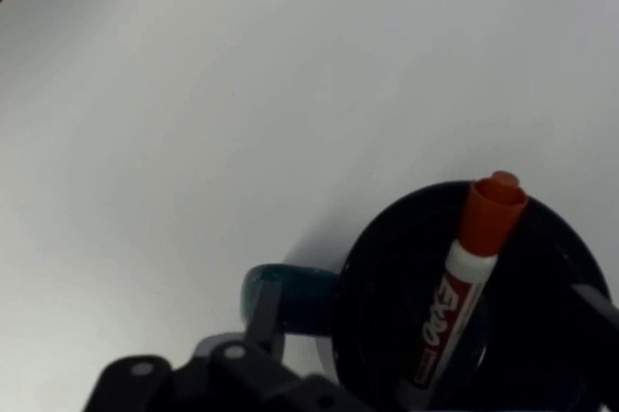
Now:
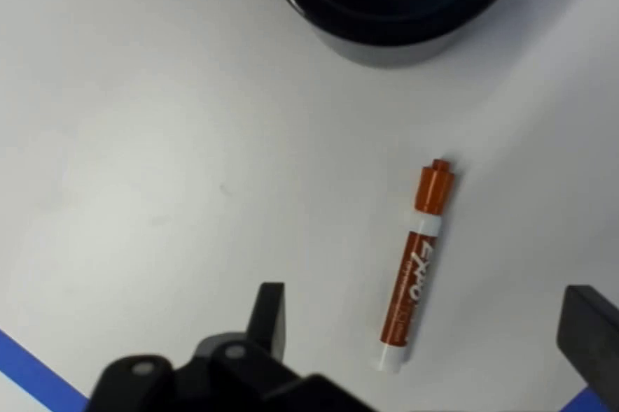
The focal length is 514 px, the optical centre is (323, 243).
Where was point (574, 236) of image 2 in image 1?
out of view
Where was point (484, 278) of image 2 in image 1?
out of view
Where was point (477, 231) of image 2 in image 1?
out of view
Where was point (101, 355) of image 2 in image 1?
out of view
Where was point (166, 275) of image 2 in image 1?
out of view
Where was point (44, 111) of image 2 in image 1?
out of view
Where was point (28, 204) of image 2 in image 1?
out of view
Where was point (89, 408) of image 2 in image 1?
on the gripper
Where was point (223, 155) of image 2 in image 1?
out of view
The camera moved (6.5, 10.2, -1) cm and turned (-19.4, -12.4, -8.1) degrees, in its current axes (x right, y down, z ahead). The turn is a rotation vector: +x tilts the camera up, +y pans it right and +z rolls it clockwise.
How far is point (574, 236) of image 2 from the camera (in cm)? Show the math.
In image 1: out of view, so can't triangulate
Estimated depth ≈ 27.7 cm
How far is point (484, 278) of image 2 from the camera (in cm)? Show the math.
In image 1: out of view, so can't triangulate
Estimated depth ≈ 28.6 cm
